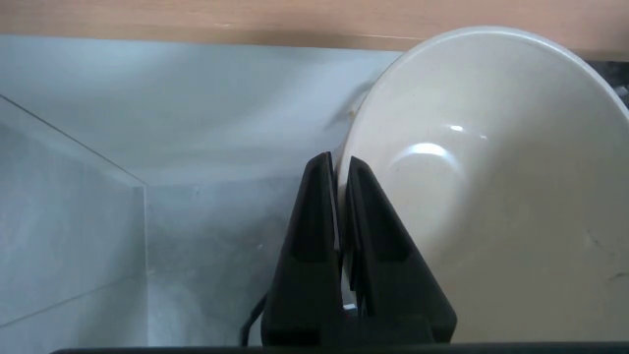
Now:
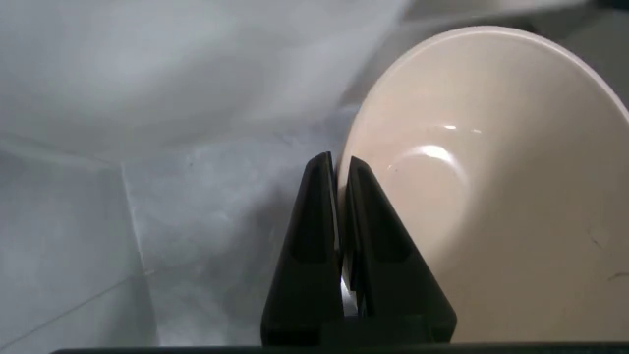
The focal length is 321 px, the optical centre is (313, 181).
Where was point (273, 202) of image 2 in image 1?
[258, 229]
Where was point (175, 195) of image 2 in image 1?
[182, 213]
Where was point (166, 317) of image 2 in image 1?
[157, 311]
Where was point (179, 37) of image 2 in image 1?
[241, 134]
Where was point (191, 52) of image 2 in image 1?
[242, 139]
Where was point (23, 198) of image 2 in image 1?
[99, 201]
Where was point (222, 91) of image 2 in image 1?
[247, 154]
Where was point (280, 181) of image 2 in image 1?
[266, 214]
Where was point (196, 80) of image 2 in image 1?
[236, 148]
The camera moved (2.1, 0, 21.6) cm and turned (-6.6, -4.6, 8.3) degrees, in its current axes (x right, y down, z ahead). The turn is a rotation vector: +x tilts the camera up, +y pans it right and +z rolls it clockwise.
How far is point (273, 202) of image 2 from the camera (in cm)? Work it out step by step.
In image 1: (258, 229)
Lens distortion: small
With the camera's turn undone = (258, 229) rotated by (6.6, 4.6, -8.3) degrees = (289, 197)
Disparity in x = 289 - 273 = 16 px
Pixels from centre = 289 - 313 = -24 px
Depth = (focal length · move right - pixels from centre · move ahead) / disparity = (321 · 2.1 - (-24) · 21.6) / 16 = (674.1 - (-518.4)) / 16 = 1192.5 / 16 = 74.5 cm
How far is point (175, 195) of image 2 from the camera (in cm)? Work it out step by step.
In image 1: (182, 213)
Lens distortion: small
With the camera's turn undone = (182, 213) rotated by (6.6, 4.6, -8.3) degrees = (215, 192)
Disparity in x = 215 - 175 = 40 px
Pixels from centre = 215 - 313 = -98 px
Depth = (focal length · move right - pixels from centre · move ahead) / disparity = (321 · 2.1 - (-98) · 21.6) / 40 = (674.1 - (-2116.8)) / 40 = 2790.9 / 40 = 69.8 cm
